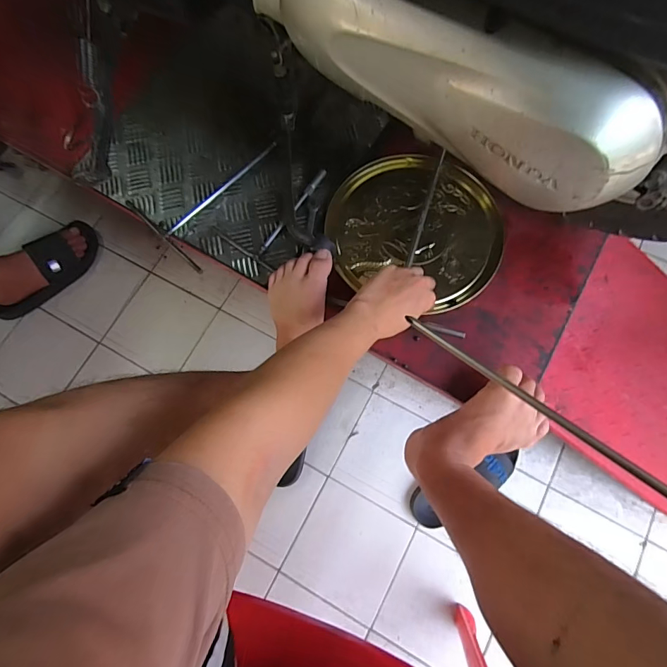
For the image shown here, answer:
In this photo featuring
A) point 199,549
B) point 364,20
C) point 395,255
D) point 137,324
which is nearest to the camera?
point 199,549

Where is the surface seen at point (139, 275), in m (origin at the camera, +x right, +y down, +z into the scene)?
(-0.465, -0.140, 0.960)

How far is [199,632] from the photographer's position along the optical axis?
0.18 m

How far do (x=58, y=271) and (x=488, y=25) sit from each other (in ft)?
3.26

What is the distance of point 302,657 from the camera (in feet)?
1.35

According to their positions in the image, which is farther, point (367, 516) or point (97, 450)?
point (367, 516)

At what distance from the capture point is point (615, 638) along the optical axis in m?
0.25

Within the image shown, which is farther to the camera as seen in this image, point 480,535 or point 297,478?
point 297,478

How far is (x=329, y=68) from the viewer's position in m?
0.39

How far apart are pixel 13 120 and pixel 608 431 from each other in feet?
4.00

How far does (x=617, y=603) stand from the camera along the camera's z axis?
0.876 feet

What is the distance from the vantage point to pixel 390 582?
767mm

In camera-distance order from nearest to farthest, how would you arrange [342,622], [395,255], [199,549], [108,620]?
[108,620] → [199,549] → [395,255] → [342,622]

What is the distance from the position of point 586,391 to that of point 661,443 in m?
0.22

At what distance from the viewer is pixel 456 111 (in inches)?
13.36

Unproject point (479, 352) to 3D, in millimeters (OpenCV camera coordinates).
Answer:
(204, 26, 559)

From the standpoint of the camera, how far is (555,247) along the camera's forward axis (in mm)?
604

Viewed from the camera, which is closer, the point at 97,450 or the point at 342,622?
the point at 97,450

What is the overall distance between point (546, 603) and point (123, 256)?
3.389ft

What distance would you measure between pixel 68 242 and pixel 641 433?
4.225 ft

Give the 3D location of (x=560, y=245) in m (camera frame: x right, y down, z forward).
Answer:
(0.345, -0.134, 0.606)

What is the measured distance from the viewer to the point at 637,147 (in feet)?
0.98

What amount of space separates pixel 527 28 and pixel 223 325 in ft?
2.56
